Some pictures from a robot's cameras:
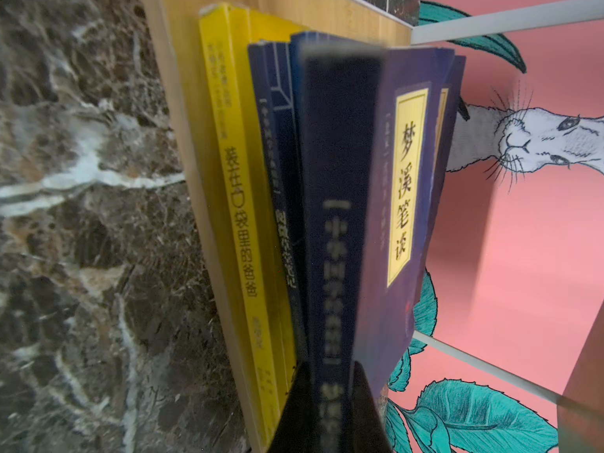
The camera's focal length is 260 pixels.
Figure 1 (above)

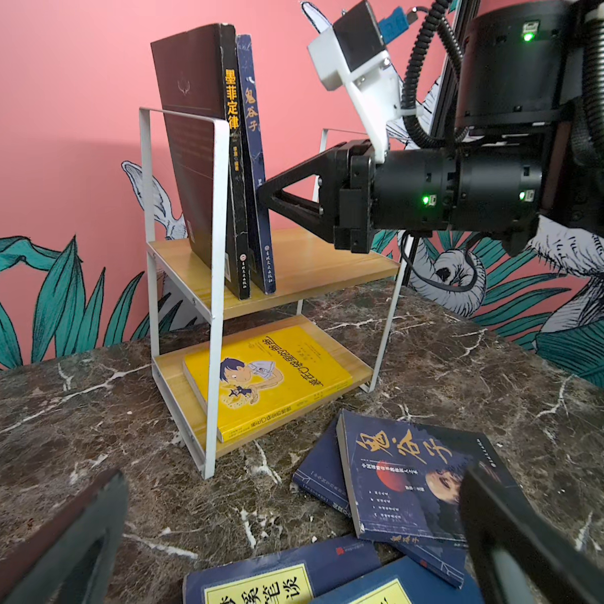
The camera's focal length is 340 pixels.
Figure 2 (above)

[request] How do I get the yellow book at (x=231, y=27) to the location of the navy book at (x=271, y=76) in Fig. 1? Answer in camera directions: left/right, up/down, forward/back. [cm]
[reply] right: 1.0 cm, down: 1.1 cm and forward: 0.6 cm
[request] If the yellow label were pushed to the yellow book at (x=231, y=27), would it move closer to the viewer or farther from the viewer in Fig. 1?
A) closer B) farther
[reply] A) closer
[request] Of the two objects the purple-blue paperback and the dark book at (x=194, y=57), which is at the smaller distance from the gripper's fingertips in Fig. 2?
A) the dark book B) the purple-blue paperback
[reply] A) the dark book
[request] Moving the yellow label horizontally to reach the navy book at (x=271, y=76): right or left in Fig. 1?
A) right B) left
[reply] B) left
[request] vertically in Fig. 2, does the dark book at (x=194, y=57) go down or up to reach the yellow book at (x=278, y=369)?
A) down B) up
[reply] A) down
